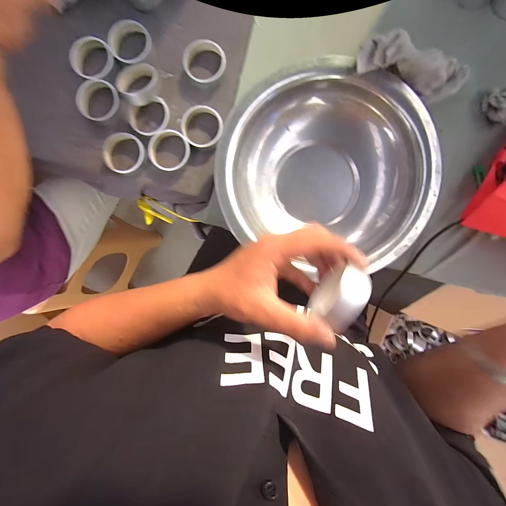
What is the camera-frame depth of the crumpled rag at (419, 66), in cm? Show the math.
Opposite edges: (362, 43), (461, 87)
True size across the line of sight ~ 15.0 cm
Apparent size = sqrt((461 - 362)**2 + (87 - 43)**2) = 108 px
Focal length ~ 220 px
Depth = focal length * true size / apparent size = 220 * 15.0 / 108 = 30.6 cm
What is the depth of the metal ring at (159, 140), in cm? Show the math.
Opposite edges: (147, 150), (190, 150)
True size across the line of sight ~ 7.2 cm
Apparent size = 190 - 147 = 43 px
Depth = focal length * true size / apparent size = 220 * 7.2 / 43 = 36.8 cm
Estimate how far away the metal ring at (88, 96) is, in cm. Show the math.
Opposite edges: (75, 100), (119, 100)
True size across the line of sight ~ 7.4 cm
Apparent size = 119 - 75 = 44 px
Depth = focal length * true size / apparent size = 220 * 7.4 / 44 = 37.0 cm
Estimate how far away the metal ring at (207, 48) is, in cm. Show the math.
Opposite edges: (204, 39), (204, 85)
True size across the line of sight ~ 7.5 cm
Apparent size = 85 - 39 = 46 px
Depth = focal length * true size / apparent size = 220 * 7.5 / 46 = 35.9 cm
